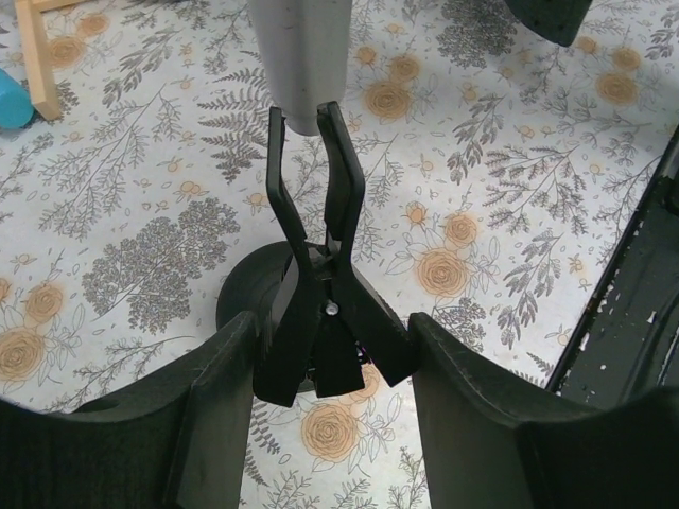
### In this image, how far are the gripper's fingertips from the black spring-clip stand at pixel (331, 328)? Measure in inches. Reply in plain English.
0.8 inches away.

